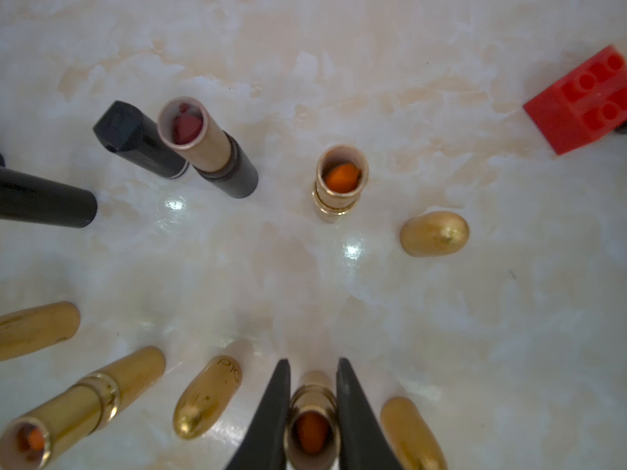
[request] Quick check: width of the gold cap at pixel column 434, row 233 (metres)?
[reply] 0.017 m
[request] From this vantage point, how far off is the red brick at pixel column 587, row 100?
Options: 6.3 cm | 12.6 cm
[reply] 12.6 cm
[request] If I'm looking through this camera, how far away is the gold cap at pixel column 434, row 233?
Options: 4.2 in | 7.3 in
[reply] 4.2 in
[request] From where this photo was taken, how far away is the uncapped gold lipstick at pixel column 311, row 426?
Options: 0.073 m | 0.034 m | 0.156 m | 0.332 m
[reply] 0.073 m
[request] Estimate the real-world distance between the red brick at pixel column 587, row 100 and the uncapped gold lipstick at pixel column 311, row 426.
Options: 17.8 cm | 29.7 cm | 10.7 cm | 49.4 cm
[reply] 17.8 cm
